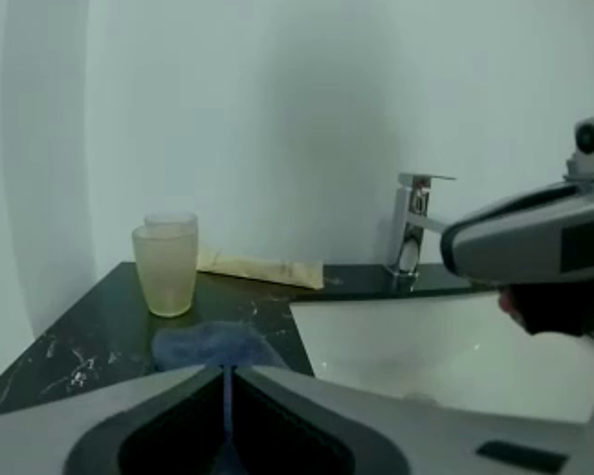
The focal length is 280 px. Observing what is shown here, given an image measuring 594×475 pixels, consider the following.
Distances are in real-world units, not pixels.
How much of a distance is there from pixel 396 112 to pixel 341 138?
0.409 ft

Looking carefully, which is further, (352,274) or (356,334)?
(352,274)

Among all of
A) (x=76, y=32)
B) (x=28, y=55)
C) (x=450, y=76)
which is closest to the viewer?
(x=28, y=55)

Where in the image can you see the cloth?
(213, 345)

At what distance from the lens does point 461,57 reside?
1.660 ft

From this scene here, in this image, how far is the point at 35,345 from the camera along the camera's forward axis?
18.1 cm

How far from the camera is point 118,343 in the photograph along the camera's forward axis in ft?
0.734

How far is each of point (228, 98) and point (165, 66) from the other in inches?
4.65

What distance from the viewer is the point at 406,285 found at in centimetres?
45.1

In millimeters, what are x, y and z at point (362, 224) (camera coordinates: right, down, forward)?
(123, -24, 532)

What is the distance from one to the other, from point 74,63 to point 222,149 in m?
0.286

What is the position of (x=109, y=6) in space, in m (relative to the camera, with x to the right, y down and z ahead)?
(-0.296, -0.403, 0.310)

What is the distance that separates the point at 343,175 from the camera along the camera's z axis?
1.631ft

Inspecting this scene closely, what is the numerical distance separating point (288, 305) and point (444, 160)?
1.445ft

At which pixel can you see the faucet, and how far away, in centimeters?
(413, 222), 44.9 centimeters

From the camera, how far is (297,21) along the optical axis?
1.337 ft

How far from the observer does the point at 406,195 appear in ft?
1.477

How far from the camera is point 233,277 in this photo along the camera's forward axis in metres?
0.414

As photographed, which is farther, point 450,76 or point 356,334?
point 450,76
